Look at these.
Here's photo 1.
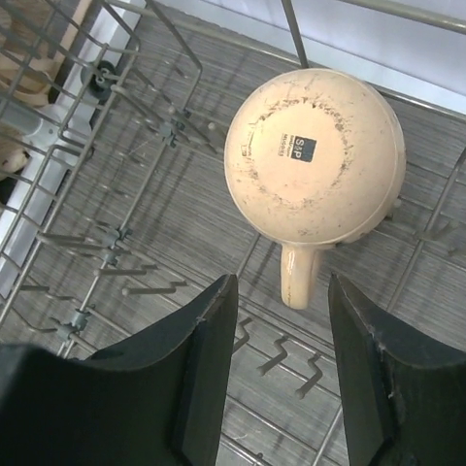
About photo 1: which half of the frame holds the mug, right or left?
Right

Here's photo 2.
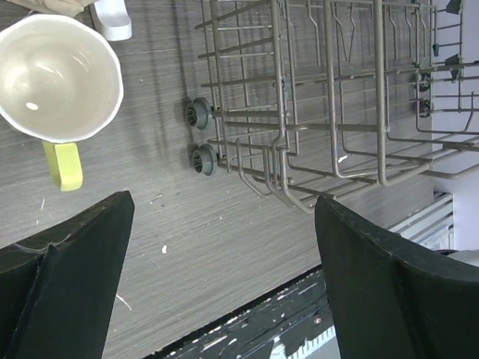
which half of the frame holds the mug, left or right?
Left

